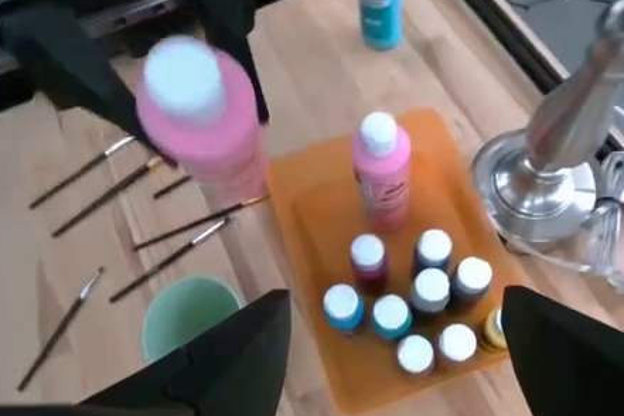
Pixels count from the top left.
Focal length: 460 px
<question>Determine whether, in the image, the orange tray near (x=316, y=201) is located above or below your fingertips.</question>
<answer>Above.</answer>
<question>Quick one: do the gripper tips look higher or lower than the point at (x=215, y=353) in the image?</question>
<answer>Higher.</answer>
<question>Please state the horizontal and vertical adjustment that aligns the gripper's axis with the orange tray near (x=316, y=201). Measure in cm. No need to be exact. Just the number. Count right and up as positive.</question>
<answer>-6, -10</answer>
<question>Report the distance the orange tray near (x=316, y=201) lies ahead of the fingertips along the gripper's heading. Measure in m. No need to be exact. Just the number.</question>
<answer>0.39</answer>
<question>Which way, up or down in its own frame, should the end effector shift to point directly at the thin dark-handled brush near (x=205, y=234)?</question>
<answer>down</answer>
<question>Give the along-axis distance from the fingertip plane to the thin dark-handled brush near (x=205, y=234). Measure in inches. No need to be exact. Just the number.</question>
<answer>15</answer>
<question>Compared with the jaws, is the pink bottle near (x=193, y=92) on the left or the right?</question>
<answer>left</answer>
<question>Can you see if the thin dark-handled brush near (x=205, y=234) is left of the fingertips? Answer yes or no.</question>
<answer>Yes.</answer>
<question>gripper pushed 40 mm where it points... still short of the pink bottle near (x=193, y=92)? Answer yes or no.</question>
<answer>Yes.</answer>
